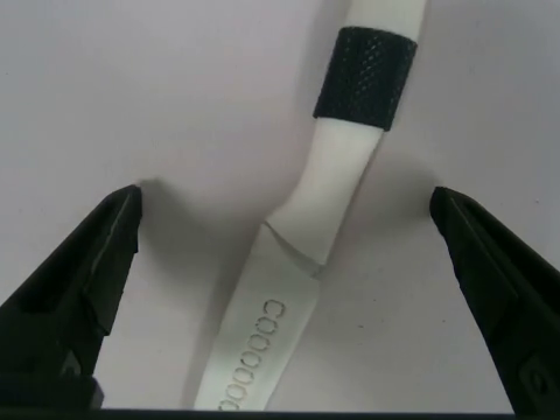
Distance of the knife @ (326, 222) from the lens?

0.142 m

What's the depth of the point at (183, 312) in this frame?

0.146 m

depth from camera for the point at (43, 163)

0.134 m

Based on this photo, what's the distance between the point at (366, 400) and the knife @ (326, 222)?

0.079 m

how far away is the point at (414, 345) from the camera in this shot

0.156 m

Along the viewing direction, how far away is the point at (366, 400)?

0.160 m

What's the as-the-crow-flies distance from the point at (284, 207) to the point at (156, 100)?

0.059 m

